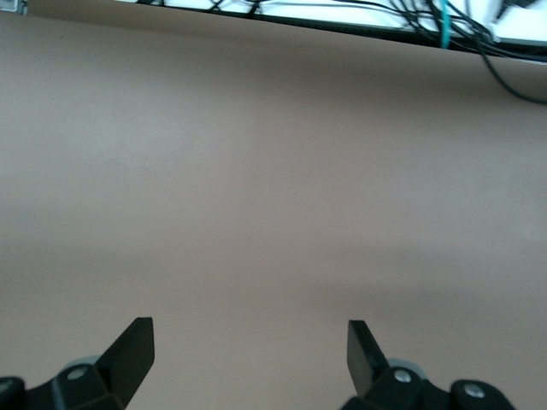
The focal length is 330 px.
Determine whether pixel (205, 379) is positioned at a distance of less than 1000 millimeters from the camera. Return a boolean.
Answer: True
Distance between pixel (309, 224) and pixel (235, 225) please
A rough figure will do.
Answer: 122 millimeters.
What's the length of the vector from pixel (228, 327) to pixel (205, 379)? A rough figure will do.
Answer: 102 millimeters.
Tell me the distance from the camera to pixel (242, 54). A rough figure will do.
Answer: 527 millimeters.
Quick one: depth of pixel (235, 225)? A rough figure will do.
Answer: 546 millimeters.
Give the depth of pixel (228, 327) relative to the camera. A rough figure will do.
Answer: 558 millimeters.
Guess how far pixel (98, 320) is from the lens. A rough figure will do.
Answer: 560 millimeters.
